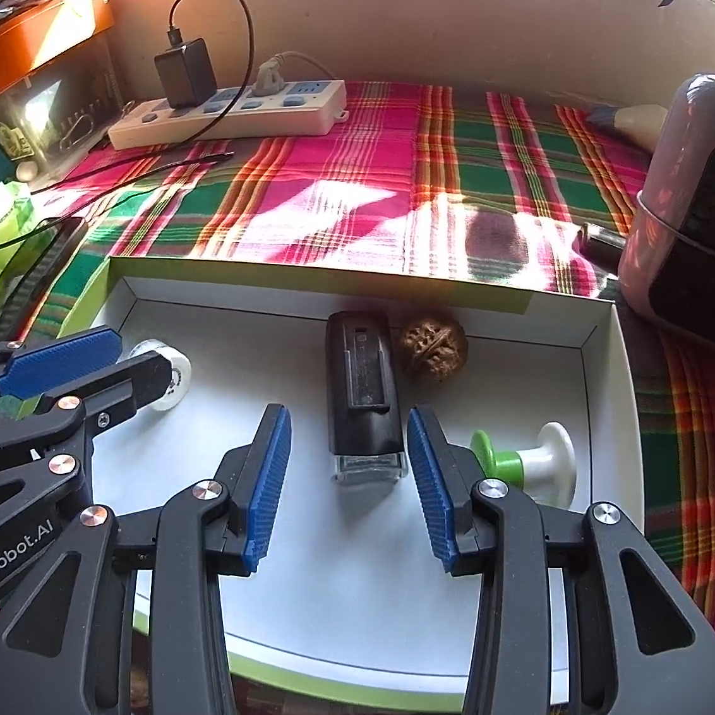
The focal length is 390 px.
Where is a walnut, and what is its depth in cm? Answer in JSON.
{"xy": [434, 355], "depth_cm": 14.0}
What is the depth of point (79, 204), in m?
0.284
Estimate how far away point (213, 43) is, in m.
0.378
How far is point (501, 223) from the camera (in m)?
0.212
